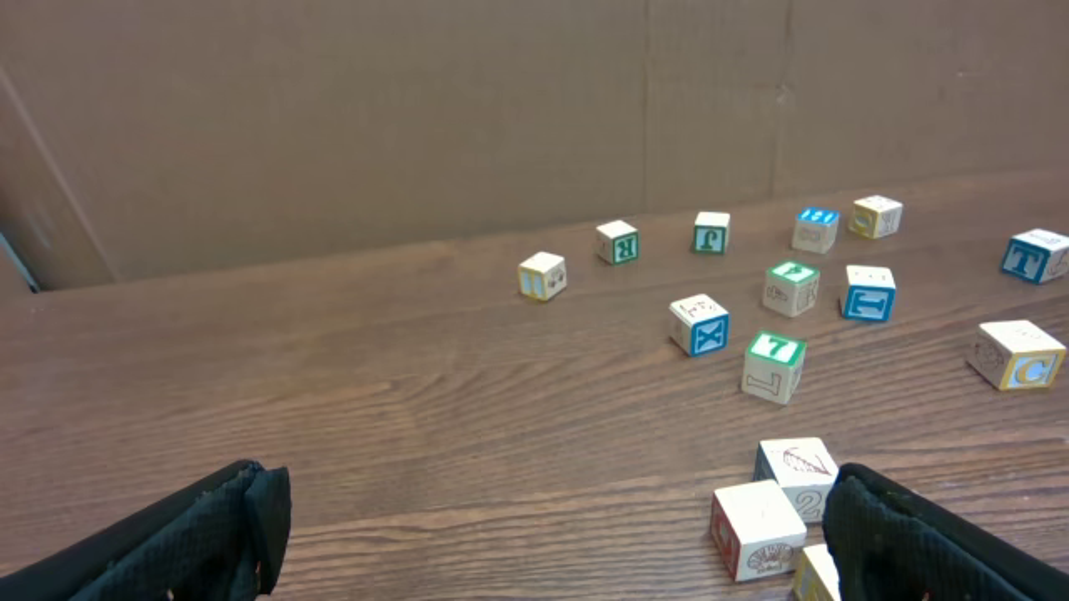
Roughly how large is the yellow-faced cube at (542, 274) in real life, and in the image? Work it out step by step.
Physical span ≈ 4.1 cm
Endpoints: (542, 252), (542, 299)
Apparent span = 299 - 252 = 47 px
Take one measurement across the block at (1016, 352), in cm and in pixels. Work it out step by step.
Physical span ≈ 4.2 cm
Endpoints: (1016, 321), (1016, 389)
Apparent span = 389 - 321 = 68 px
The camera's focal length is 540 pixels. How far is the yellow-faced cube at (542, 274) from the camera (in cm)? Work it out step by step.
Depth = focal length × physical span / apparent span = 540 × 4.1 / 47 = 47.1 cm
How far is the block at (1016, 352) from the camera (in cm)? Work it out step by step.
Depth = focal length × physical span / apparent span = 540 × 4.2 / 68 = 33.4 cm
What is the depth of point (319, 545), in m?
0.285
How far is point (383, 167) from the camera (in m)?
0.595
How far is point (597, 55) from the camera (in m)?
0.543
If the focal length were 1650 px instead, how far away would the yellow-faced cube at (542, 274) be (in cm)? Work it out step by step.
Depth = focal length × physical span / apparent span = 1650 × 4.1 / 47 = 143.9 cm
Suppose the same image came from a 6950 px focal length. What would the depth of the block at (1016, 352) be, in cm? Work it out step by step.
Depth = focal length × physical span / apparent span = 6950 × 4.2 / 68 = 429.3 cm
